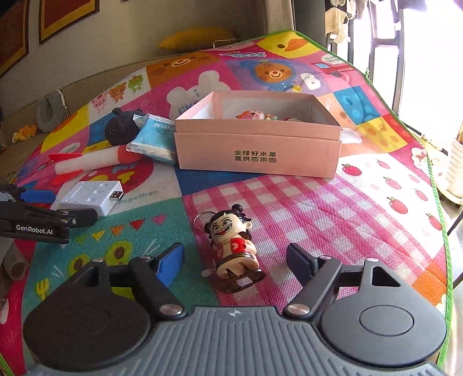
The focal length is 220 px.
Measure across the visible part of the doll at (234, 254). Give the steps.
Physical size ≈ 5.6 cm
Opposite edges: (222, 210), (243, 288)
Size in pixels = sqrt((243 - 222)^2 + (288 - 210)^2) = 81 px
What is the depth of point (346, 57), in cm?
269.6
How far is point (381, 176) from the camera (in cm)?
25.9
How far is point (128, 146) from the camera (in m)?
0.246
